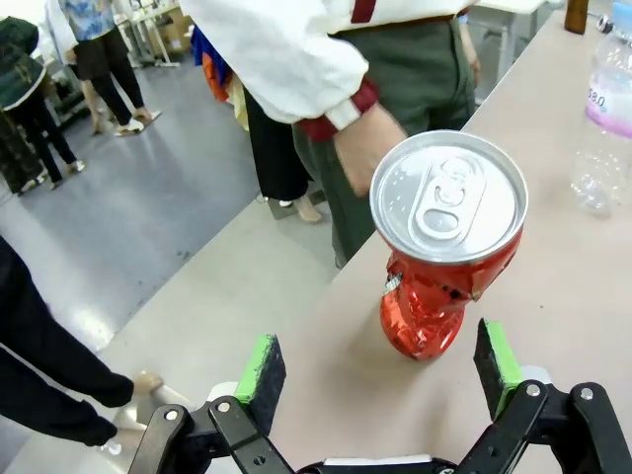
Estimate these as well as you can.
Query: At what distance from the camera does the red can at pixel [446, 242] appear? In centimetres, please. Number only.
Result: 10.2
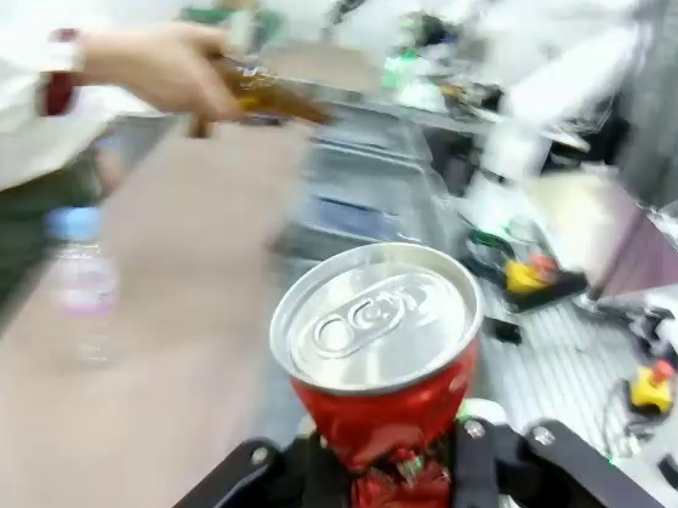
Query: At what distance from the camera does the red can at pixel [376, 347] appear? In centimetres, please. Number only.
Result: 9.6
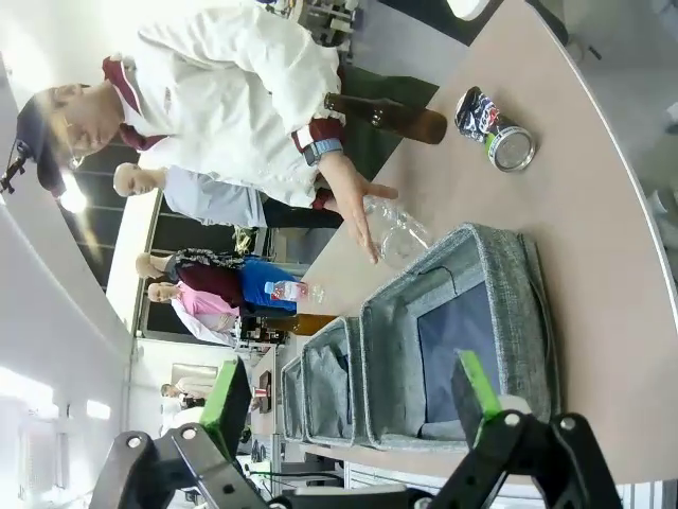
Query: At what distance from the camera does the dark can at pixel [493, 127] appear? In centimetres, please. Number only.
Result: 39.5
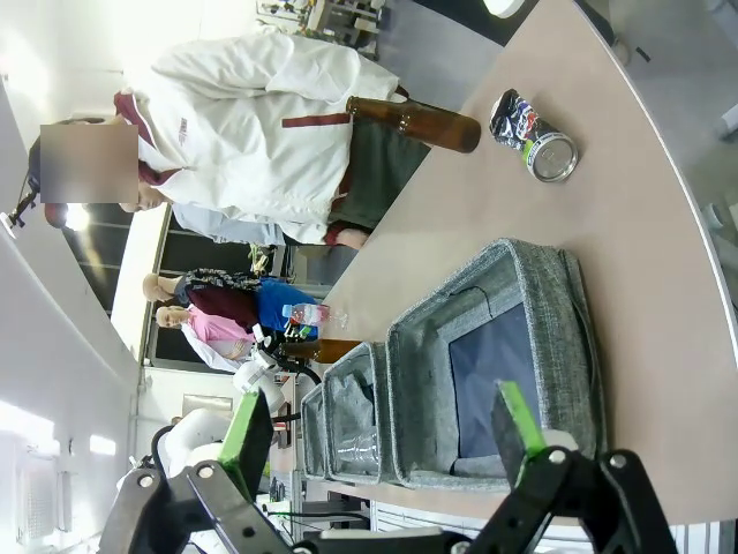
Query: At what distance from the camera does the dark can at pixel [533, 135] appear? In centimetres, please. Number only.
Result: 38.5
